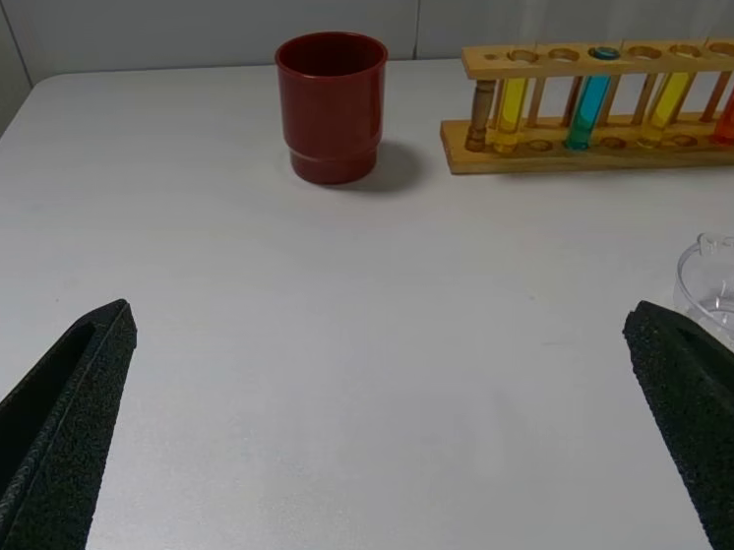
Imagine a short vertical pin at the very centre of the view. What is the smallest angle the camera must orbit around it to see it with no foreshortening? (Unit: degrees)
42
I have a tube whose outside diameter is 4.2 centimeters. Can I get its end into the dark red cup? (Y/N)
Y.
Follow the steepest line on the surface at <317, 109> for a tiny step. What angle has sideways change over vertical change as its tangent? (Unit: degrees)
2
